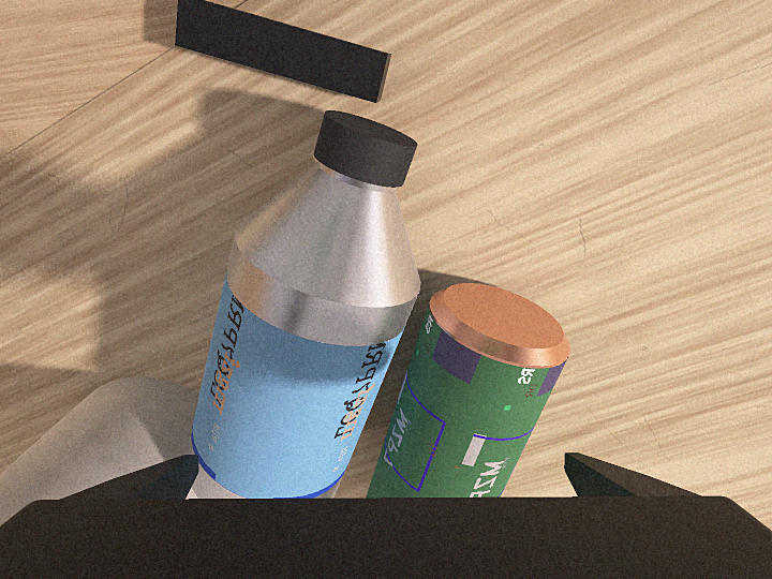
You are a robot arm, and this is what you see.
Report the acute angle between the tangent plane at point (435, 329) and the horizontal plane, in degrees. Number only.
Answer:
61
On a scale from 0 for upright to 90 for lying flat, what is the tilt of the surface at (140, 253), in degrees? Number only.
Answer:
90
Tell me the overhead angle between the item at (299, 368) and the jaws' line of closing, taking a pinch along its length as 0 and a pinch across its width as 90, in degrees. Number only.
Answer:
71
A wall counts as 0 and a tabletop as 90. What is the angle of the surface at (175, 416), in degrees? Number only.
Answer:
2
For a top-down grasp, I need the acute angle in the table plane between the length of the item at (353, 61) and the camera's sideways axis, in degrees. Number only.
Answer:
15
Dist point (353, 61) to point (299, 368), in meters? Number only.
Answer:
0.101
